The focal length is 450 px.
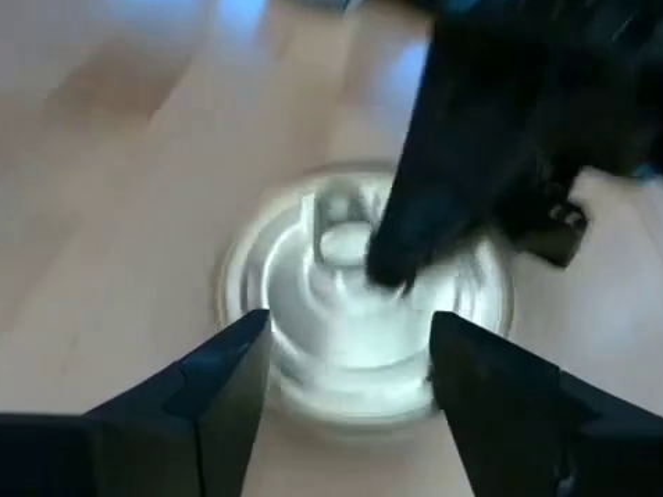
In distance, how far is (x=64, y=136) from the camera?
0.196m

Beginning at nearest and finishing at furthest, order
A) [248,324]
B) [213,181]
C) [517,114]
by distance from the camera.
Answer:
[248,324] < [517,114] < [213,181]

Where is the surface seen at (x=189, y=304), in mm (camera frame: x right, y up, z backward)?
(-54, -21, -167)

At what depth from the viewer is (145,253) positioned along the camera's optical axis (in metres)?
0.174

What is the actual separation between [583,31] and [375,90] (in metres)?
0.217

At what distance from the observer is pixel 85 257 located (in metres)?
0.164

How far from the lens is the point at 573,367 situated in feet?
0.716

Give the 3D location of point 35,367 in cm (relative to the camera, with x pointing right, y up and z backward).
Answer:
(-9.3, -3.7, -13.5)

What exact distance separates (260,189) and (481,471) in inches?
6.51

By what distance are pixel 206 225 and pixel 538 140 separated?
0.131 meters

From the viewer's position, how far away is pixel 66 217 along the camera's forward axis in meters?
0.171

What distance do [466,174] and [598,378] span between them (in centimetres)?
15.2

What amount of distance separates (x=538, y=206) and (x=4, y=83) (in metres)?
0.243

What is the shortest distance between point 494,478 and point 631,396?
184 millimetres

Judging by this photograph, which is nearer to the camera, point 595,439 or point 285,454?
point 595,439

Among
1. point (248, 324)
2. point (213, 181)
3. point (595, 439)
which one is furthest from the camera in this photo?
point (213, 181)

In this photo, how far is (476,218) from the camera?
0.420 feet

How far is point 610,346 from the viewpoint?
23.7cm

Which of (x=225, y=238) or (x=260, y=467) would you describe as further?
(x=225, y=238)

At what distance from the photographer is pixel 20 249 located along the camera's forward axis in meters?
0.157

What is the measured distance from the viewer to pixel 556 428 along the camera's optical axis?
0.061 metres

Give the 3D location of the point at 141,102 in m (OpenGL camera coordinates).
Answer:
(-0.099, 0.076, -0.228)

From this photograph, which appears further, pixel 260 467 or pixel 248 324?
pixel 260 467
